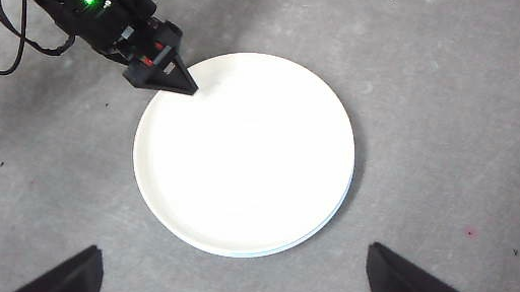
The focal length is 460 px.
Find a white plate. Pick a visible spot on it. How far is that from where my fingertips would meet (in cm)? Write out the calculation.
Where the fingertips would meet: pixel (238, 259), depth ≈ 12.3 cm
White plate: pixel (243, 163), depth ≈ 44.2 cm
Ahead = object depth - fingertip depth = 44.2 - 12.3 = 31.9 cm
Right of the fingertips ≈ 0.7 cm
Down from the fingertips ≈ -1.6 cm
Total distance = sqrt(ahead^2 + right^2 + down^2) = sqrt(31.9^2 + 0.7^2 + (-1.6)^2) = 31.9 cm
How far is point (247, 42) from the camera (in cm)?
51.3
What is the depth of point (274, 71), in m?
0.47
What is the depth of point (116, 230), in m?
0.43
